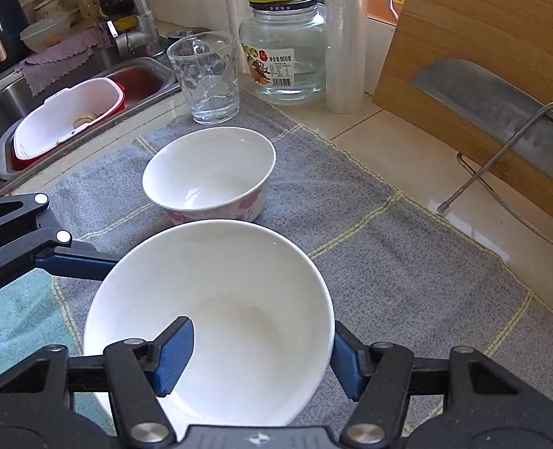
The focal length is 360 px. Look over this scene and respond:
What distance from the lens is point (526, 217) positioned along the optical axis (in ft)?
1.008

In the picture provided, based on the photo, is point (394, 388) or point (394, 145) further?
point (394, 145)

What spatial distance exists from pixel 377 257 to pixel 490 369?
0.217 metres

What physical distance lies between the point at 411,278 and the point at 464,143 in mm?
128

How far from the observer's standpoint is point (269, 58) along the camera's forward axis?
0.407 m

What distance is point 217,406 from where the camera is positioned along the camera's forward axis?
0.466 feet

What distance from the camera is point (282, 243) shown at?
0.159m

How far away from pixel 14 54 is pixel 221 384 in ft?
3.737

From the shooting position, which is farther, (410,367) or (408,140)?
(408,140)

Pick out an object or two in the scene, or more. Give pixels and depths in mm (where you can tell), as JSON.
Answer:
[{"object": "drinking glass", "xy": [207, 77]}, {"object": "smaller flower-patterned bowl", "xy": [208, 173], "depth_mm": 347}, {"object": "grey towel", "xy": [394, 249], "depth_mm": 296}, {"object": "cutting board", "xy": [517, 52], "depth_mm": 226}, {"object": "plain white bowl", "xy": [221, 289], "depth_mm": 170}]

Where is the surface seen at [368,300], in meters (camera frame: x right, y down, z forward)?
(0.071, 0.057, 0.269)

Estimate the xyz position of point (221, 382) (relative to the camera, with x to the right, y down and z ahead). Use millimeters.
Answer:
(-24, 70, 150)

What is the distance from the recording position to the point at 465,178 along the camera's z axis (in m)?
0.348

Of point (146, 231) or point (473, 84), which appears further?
point (146, 231)

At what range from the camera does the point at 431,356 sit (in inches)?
9.19

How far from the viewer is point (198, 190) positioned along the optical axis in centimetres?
34.4

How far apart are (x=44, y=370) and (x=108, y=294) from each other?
8.0 cm

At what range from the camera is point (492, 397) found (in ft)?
0.200
